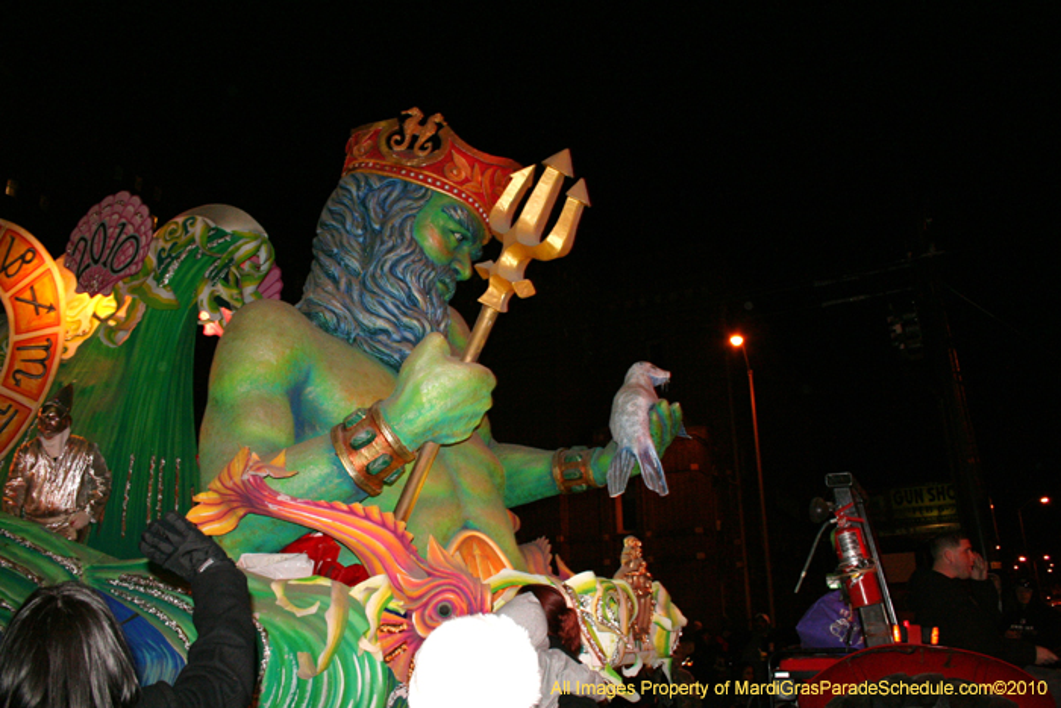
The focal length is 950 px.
Edge to edge, the gold bracelet at [370, 449] spans 0.38 meters.
The scene depth at the gold bracelet at [370, 449] is 4.54 meters.
